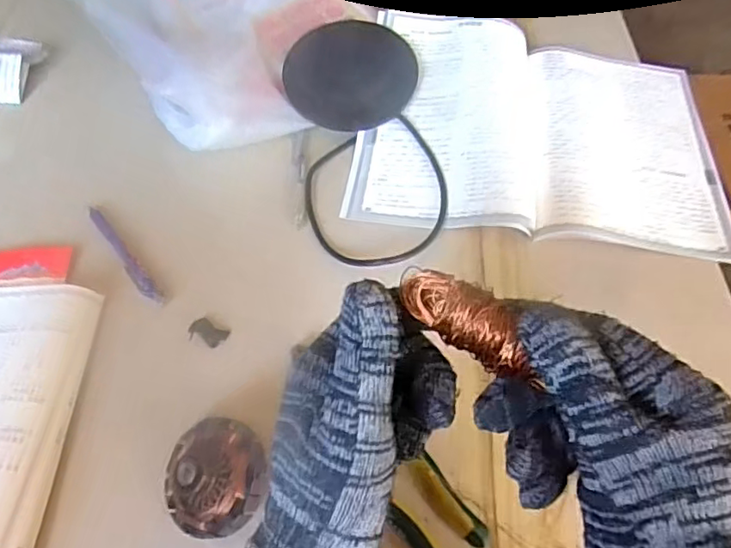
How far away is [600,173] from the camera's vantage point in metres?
0.58

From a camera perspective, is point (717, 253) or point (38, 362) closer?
point (38, 362)

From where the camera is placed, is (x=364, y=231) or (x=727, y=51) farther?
(x=727, y=51)

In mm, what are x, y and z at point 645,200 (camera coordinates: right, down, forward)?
(266, -70, 562)

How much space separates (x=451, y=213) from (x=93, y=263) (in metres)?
0.33

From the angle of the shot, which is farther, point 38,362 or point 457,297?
point 38,362

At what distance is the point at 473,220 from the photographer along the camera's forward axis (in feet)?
1.79

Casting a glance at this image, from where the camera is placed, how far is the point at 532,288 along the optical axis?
52.0cm

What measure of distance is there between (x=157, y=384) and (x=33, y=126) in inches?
15.42

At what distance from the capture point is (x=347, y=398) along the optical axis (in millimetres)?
228

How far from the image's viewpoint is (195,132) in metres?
0.56

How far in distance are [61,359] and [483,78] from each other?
0.49 metres

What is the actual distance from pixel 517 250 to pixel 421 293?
0.31 meters

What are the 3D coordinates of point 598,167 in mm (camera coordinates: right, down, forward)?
(228, -105, 580)

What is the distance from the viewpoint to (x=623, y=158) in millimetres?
597

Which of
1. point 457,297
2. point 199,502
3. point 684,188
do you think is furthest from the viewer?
point 684,188

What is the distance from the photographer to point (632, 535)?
0.675ft

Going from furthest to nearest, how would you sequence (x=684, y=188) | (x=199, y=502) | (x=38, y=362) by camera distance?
(x=684, y=188) → (x=38, y=362) → (x=199, y=502)

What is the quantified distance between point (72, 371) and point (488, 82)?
48.7cm

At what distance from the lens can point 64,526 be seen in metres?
0.40

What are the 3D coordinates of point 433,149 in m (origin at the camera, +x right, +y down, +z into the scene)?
(0.069, -0.126, 0.593)

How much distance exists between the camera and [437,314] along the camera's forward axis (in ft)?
0.81

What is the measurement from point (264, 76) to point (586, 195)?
0.35m
